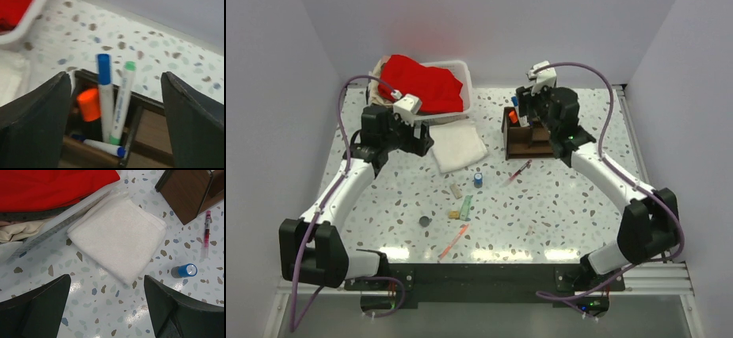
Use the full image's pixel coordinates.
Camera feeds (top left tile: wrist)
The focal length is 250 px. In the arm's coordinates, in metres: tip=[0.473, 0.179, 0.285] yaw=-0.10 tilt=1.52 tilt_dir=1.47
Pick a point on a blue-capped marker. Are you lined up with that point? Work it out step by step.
Blue-capped marker: at (104, 88)
Spot straight below the gripper: (97, 147)
Gap right in the image ≈ 0.003 m
Gap up in the image ≈ 0.051 m
Image right, in the arm's axes = (cos(yaw), sin(yaw)) = (cos(-0.10), sin(-0.10)) = (0.995, -0.100)
Image up, in the arm's axes = (-sin(yaw), cos(yaw)) = (0.100, 0.995)
Move = gap right × image right + gap up × image up = 0.003 × (0.995, -0.100) + 0.051 × (0.100, 0.995) = (0.008, 0.050) m
Goal = tip + move = (0.473, 0.179) + (0.008, 0.050) = (0.481, 0.229) m
Length of the move = √(0.008² + 0.050²) = 0.051 m
Lined up (within 0.02 m)? 0.051 ≥ 0.02, so no
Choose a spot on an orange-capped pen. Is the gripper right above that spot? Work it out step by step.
Orange-capped pen: at (89, 104)
Spot straight below the gripper: (97, 147)
Gap right in the image ≈ -0.011 m
Gap up in the image ≈ 0.043 m
Image right, in the arm's axes = (cos(yaw), sin(yaw)) = (cos(-0.10), sin(-0.10)) = (0.995, -0.100)
Image up, in the arm's axes = (-sin(yaw), cos(yaw)) = (0.100, 0.995)
Move = gap right × image right + gap up × image up = -0.011 × (0.995, -0.100) + 0.043 × (0.100, 0.995) = (-0.007, 0.044) m
Goal = tip + move = (0.473, 0.179) + (-0.007, 0.044) = (0.466, 0.223) m
Length of the move = √((-0.007)² + 0.044²) = 0.045 m
Lined up (within 0.02 m)? 0.045 ≥ 0.02, so no
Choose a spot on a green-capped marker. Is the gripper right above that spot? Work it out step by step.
Green-capped marker: at (123, 97)
Spot straight below the gripper: (97, 147)
Gap right in the image ≈ 0.025 m
Gap up in the image ≈ 0.044 m
Image right, in the arm's axes = (cos(yaw), sin(yaw)) = (cos(-0.10), sin(-0.10)) = (0.995, -0.100)
Image up, in the arm's axes = (-sin(yaw), cos(yaw)) = (0.100, 0.995)
Move = gap right × image right + gap up × image up = 0.025 × (0.995, -0.100) + 0.044 × (0.100, 0.995) = (0.029, 0.041) m
Goal = tip + move = (0.473, 0.179) + (0.029, 0.041) = (0.502, 0.220) m
Length of the move = √(0.029² + 0.041²) = 0.050 m
Lined up (within 0.02 m)? 0.050 ≥ 0.02, so no
